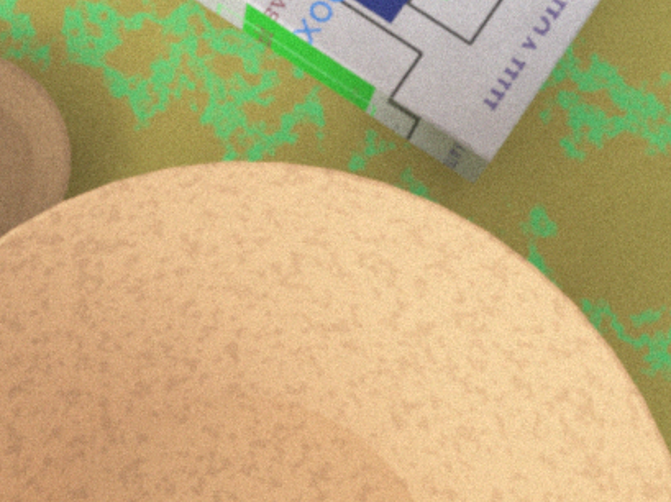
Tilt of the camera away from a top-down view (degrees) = 14
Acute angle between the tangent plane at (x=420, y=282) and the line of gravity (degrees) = 34
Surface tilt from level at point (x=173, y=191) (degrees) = 61
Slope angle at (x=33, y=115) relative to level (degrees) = 47
